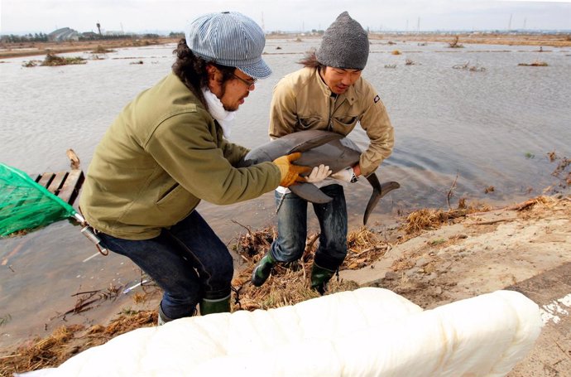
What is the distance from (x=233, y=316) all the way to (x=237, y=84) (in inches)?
46.2

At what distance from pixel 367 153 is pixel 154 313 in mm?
2379

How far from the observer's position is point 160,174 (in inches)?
74.6

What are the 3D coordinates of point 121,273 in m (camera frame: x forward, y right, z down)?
(4.09, -1.85, 0.95)

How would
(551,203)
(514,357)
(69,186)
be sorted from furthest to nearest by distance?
(69,186) > (551,203) > (514,357)

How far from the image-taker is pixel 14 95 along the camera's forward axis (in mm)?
12719

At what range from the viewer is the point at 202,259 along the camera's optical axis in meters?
2.24

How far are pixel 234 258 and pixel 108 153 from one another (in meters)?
2.80

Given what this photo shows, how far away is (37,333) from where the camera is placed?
325 cm

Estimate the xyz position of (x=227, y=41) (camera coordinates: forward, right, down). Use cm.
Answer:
(173, -28, -70)

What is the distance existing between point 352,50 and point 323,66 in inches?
12.3

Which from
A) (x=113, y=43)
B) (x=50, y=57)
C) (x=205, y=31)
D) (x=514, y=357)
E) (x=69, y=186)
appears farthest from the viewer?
(x=113, y=43)

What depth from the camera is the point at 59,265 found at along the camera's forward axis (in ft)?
13.8

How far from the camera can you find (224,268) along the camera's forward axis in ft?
7.52

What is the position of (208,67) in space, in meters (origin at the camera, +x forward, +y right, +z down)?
(1.83, -0.39, -0.61)

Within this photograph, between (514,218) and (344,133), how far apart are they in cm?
281

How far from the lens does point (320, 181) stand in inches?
111

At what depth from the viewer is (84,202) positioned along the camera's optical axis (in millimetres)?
2033

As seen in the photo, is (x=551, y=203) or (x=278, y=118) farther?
(x=551, y=203)

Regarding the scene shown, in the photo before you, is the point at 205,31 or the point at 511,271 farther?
the point at 511,271

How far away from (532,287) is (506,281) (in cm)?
25

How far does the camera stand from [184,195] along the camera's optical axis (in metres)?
1.98

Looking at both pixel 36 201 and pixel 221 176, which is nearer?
pixel 221 176
